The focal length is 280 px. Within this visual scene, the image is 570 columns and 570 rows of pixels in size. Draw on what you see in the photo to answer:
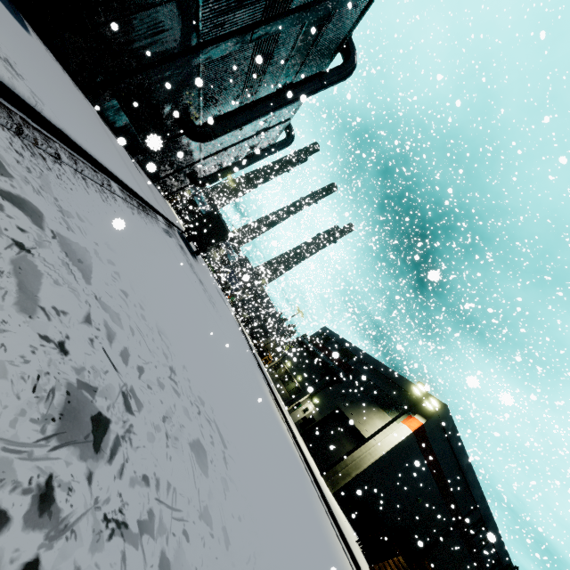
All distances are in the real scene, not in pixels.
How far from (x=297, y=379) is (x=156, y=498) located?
3447 cm

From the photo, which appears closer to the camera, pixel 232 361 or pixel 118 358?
pixel 118 358

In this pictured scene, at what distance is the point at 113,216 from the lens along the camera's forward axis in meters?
5.58

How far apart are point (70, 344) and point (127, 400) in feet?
2.18

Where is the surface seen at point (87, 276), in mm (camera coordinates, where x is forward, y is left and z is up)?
(3012, 2085, 89)

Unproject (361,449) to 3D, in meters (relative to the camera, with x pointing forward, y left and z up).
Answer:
(22.38, -5.98, -12.90)

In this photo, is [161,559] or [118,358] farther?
[118,358]

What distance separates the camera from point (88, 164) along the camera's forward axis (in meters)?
5.71

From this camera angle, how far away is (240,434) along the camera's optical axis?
5531 millimetres

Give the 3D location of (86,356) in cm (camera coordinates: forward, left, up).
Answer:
(220, 153, -55)

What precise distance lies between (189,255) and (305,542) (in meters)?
20.4

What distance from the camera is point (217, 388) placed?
5.88 m

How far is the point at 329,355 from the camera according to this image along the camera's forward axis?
119 ft

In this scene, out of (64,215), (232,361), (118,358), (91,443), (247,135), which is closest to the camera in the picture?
(91,443)

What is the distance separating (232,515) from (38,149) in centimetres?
510

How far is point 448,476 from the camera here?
23.4m

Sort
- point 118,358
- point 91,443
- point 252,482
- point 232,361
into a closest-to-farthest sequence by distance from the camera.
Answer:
1. point 91,443
2. point 118,358
3. point 252,482
4. point 232,361

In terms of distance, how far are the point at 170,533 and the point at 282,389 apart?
34.4 metres

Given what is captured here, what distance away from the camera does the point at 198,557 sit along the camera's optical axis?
2.11 metres

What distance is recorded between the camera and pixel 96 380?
2139 mm

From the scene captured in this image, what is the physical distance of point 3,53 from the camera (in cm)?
354

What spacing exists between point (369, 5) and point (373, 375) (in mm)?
28340
